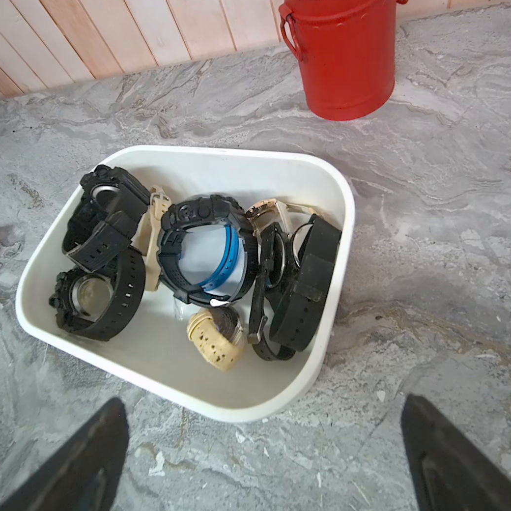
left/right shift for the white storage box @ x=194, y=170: 6.9 cm left
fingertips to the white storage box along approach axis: 22.5 cm
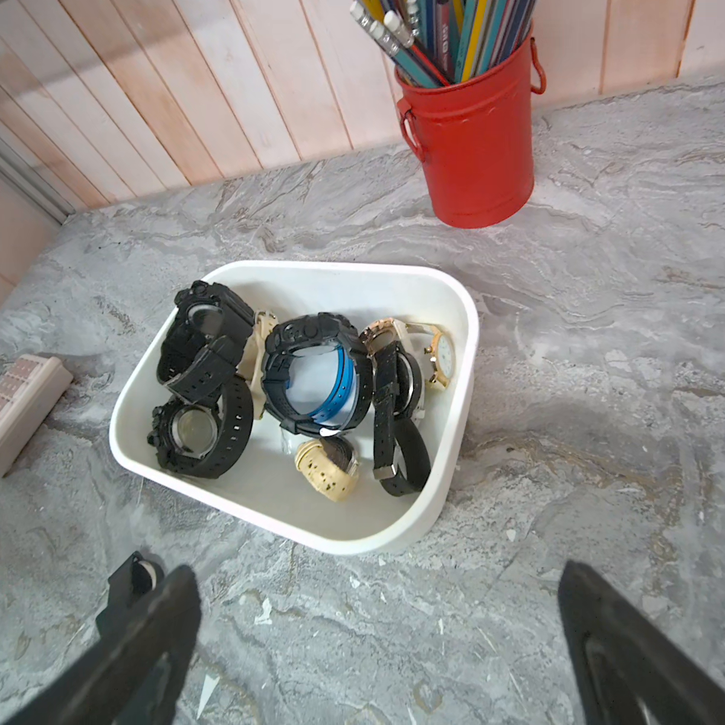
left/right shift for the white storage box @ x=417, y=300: 2.1 cm right
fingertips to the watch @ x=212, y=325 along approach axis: 21.7 cm
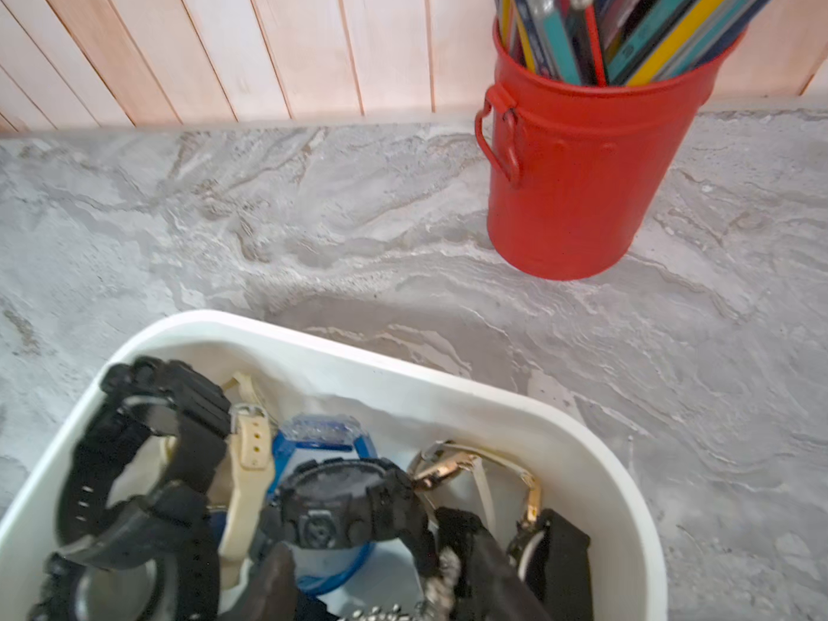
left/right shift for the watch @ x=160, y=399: 9.7 cm left
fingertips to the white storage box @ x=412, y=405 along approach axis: 8.8 cm
